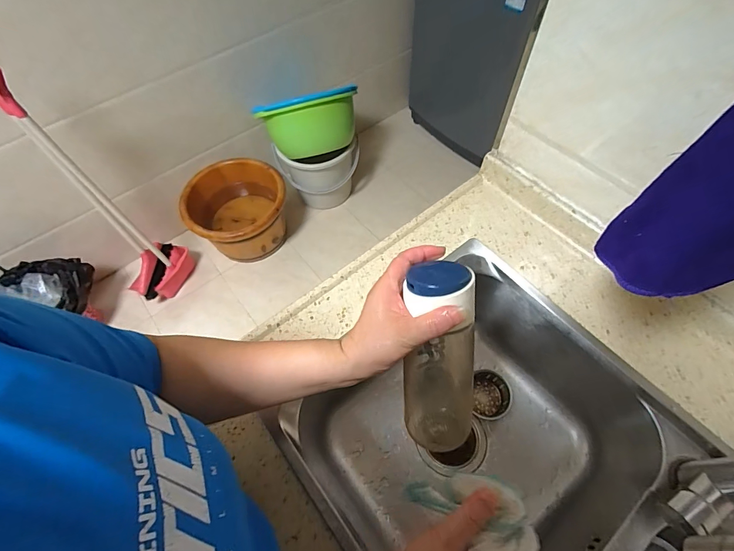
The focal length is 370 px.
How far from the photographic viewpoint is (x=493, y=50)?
5.427 ft

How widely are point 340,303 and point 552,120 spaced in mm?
378

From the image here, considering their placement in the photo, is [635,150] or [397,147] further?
[397,147]

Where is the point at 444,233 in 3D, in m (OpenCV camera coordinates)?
(0.122, -0.066, 0.578)

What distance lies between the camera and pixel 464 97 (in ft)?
6.08

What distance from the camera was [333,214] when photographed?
65.48 inches

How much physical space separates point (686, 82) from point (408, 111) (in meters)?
1.76

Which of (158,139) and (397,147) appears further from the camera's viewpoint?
(397,147)

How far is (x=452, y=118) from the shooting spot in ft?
6.35

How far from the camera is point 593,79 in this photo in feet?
1.36

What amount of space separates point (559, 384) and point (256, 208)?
1315 mm

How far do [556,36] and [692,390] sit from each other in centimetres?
45.1

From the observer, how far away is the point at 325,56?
5.023 feet

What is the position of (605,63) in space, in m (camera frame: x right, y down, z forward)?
(0.257, -0.229, 0.395)

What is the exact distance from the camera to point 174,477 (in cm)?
20.8

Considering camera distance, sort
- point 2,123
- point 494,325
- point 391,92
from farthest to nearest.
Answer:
point 391,92 → point 2,123 → point 494,325

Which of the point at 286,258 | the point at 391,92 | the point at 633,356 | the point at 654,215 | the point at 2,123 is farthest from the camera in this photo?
the point at 391,92

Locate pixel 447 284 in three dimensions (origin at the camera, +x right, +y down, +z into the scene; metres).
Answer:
(0.068, 0.008, 0.307)

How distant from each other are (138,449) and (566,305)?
50.8cm

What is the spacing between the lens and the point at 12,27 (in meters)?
0.86

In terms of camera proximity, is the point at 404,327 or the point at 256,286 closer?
the point at 404,327

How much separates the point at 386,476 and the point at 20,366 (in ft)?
1.64

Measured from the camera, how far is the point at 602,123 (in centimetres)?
44.6
